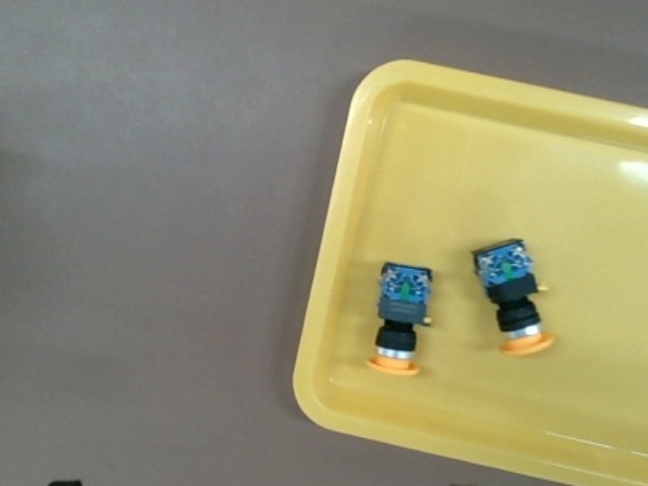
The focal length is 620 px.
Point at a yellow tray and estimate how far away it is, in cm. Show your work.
Position in the image: (343, 222)
Edge pixels: (526, 473), (605, 102)
Size in pixels = √((605 - 526)² + (473 - 102)²) = 379 px
Real size ≈ 26.2 cm
Depth = focal length · real size / size in pixels = 620 · 26.2 / 379 = 42.9 cm
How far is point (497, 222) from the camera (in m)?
0.448
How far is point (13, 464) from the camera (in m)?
0.508
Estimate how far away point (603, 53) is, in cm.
42.8
